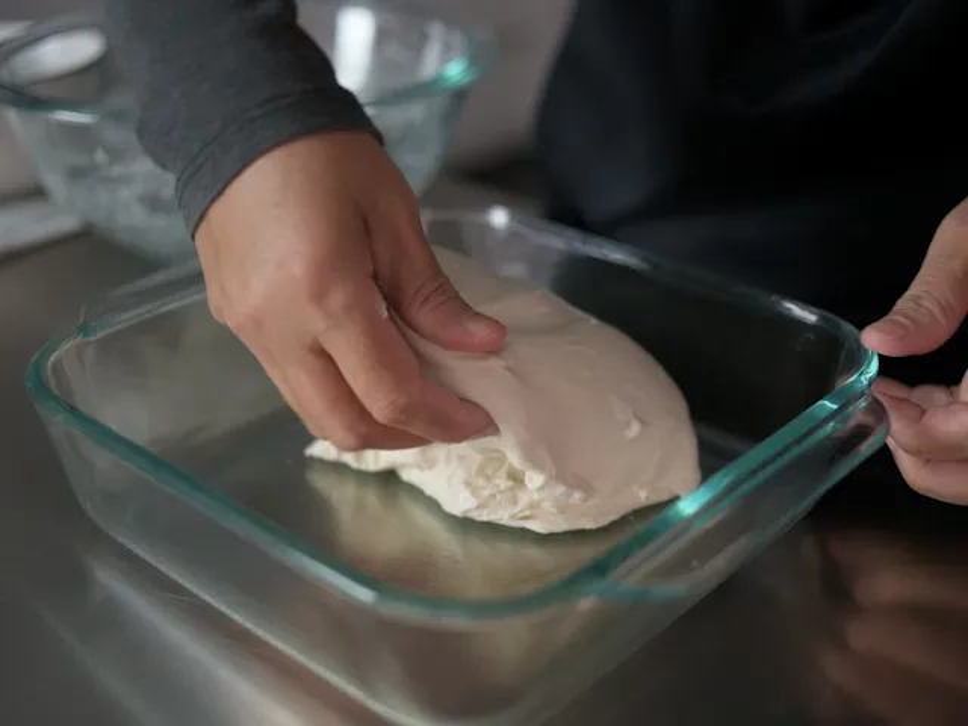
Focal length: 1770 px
Along the viewing direction, how far away is the glass dish handle located at (747, 508)? In millimetres, please. Digits only. -> 704
Check whether the distance from the camera to the dough is below 1600 mm. Answer yes or no. -> yes
how far apart the glass dish handle located at (747, 508) and the surface at (828, 534)
In millimetres, please. Digits only. -> 114
I want to know how far the surface at (828, 534) is from the camera. In millimetres, please. Digits only. -> 804
When you look at this photo, can you tell me which of the two, the surface at (654, 276) or the surface at (469, 557), is positioned farther away from the camera that took it? -> surface at (654, 276)
Roughly how far is the dough located at (546, 419) from the surface at (56, 177) in the actual scene? In millimetres, please. Digits only. -> 354
Is the surface at (56, 177) in excess of 700 mm from the lens? Answer yes or no. -> yes
How far are the surface at (654, 276) and the surface at (469, 557) from each other? In millimetres, please. Digits only. -> 202
